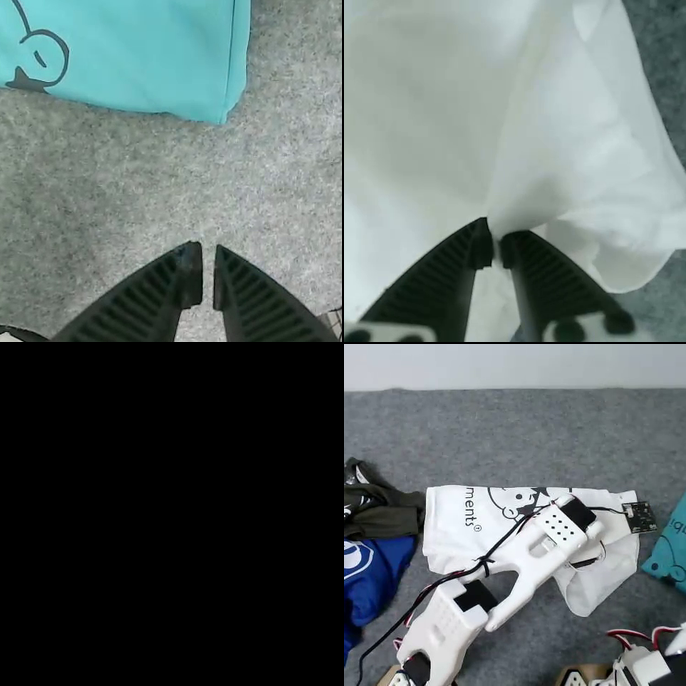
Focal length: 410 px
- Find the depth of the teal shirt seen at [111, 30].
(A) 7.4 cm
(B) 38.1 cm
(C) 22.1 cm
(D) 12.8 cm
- C
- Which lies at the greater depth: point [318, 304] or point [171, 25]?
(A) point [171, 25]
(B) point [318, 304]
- B
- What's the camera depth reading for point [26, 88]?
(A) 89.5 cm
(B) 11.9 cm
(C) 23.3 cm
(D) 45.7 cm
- C
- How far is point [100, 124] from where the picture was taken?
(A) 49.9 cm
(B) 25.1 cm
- B
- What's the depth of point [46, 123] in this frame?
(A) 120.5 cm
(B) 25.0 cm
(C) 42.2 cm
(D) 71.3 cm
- B
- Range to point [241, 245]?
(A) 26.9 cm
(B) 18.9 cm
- A
